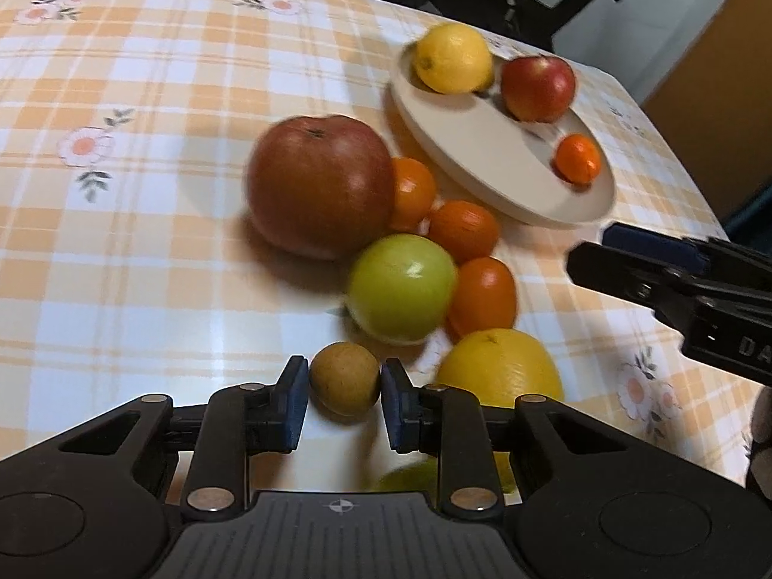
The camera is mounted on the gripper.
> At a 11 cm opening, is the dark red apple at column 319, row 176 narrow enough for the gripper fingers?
yes
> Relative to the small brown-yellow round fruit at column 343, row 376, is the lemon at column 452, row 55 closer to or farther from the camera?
farther
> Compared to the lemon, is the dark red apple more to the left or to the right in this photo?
left
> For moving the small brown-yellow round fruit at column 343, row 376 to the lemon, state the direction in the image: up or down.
up
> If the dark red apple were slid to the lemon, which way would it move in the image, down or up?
up
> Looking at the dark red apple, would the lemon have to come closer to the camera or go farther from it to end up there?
closer
